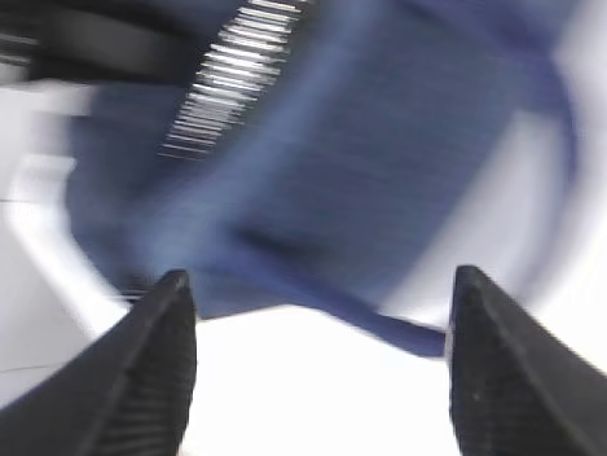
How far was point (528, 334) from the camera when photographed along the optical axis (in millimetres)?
93

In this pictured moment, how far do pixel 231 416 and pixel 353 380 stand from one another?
0.562ft

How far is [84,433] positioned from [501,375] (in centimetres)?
5.5

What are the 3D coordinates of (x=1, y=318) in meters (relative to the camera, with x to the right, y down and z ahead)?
(-0.468, 0.138, 1.024)

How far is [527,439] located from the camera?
0.264 ft

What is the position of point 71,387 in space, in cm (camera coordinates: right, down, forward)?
(-2.9, 2.0, 8.2)

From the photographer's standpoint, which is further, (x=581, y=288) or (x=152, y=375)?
(x=581, y=288)

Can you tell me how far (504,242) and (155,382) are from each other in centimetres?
26.9

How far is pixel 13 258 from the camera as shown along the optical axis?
969 millimetres

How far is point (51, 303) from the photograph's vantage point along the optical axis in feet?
3.42

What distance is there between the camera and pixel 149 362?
0.306 feet

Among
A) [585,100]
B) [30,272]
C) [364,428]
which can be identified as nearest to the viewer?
[585,100]

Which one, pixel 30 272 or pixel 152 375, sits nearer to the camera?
pixel 152 375

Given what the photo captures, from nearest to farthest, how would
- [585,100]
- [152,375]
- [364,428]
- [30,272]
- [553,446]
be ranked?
[553,446] < [152,375] < [585,100] < [364,428] < [30,272]

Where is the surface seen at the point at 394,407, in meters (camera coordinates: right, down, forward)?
(0.056, 0.110, 0.403)

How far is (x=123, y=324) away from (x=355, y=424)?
35.8cm

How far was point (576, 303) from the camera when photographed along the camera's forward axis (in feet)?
0.99

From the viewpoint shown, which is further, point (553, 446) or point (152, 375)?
point (152, 375)

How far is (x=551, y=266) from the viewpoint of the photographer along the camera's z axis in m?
0.31

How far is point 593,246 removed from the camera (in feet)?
0.97

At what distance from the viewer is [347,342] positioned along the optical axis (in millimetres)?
440

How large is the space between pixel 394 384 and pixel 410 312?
0.06m
